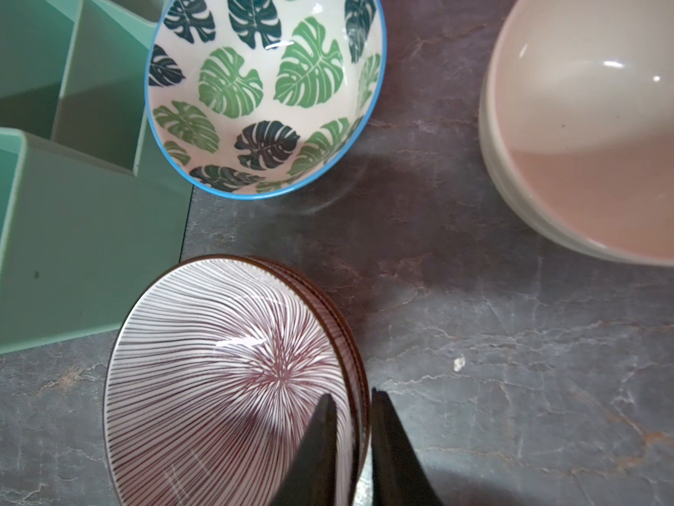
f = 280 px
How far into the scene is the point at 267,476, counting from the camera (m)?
0.137 m

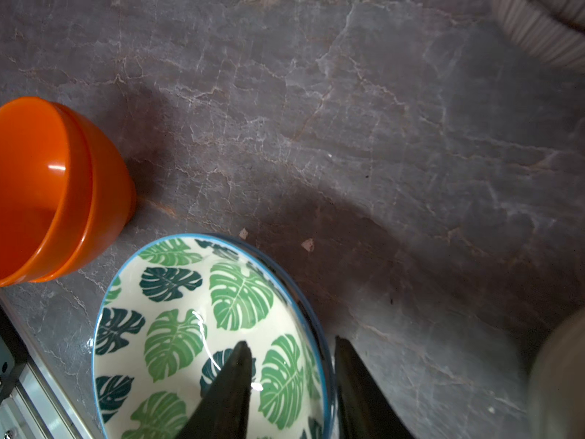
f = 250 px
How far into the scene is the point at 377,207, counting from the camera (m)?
0.152 m

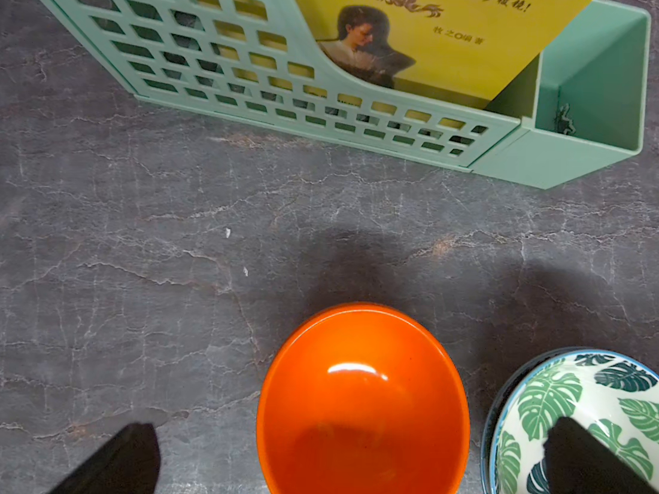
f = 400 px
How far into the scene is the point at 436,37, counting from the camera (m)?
0.184 m

